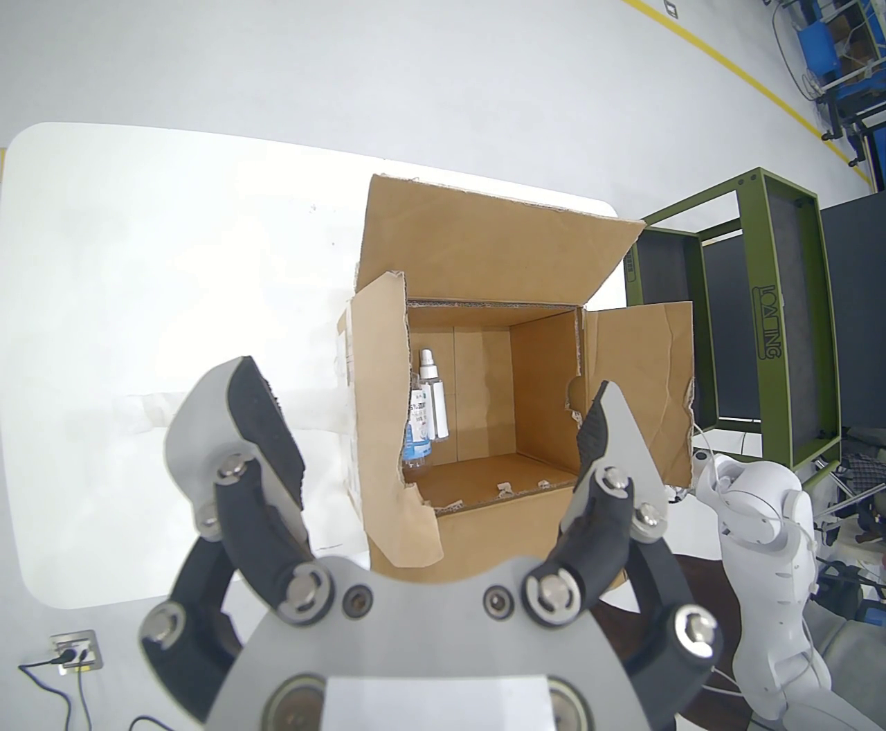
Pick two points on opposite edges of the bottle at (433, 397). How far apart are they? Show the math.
Real size ≈ 13.8 cm
Endpoints: (425, 349), (441, 440)
Apparent size = √((441 - 425)² + (440 - 349)²) = 92 px
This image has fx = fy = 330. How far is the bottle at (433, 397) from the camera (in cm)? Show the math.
Distance from the camera = focal length · real size / apparent size = 330 · 13.8 / 92 = 49.5 cm
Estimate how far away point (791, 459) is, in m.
0.64
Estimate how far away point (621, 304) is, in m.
0.69
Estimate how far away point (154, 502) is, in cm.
38.5
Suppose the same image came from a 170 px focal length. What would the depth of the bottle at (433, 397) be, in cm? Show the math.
Distance from the camera = focal length · real size / apparent size = 170 · 13.8 / 92 = 25.5 cm
